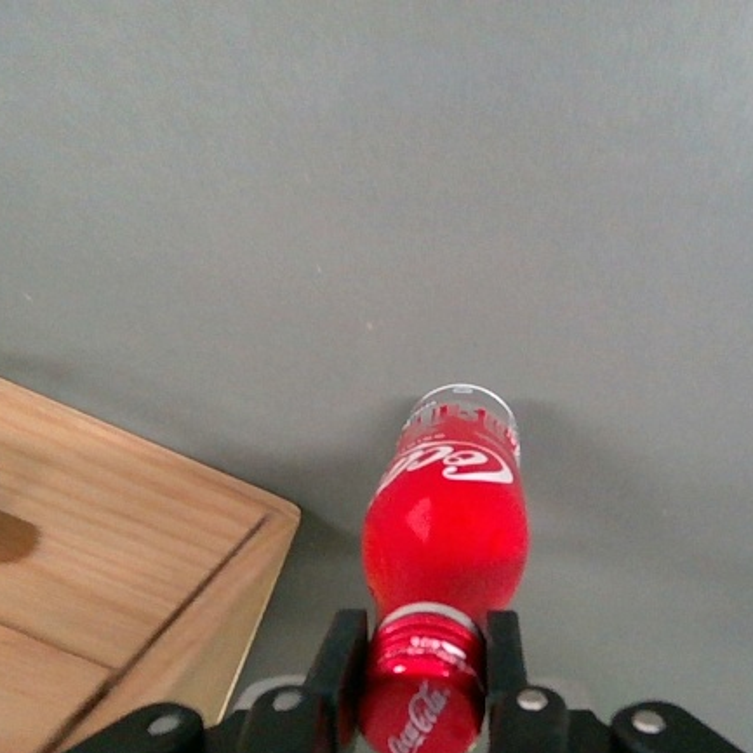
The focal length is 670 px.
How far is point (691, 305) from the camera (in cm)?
34.4
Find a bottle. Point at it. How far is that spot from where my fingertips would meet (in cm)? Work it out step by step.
Where the fingertips would meet: at (416, 648), depth ≈ 15.5 cm
Bottle: at (444, 538), depth ≈ 18.2 cm
Forward = object depth − fingertip depth = 18.2 − 15.5 = 2.7 cm
Right of the fingertips ≈ 0.6 cm
Down from the fingertips ≈ -2.1 cm
Distance = √(forward² + right² + down²) = √(2.7² + 0.6² + (-2.1)²) = 3.5 cm
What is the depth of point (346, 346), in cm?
35.7
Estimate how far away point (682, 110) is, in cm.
32.1
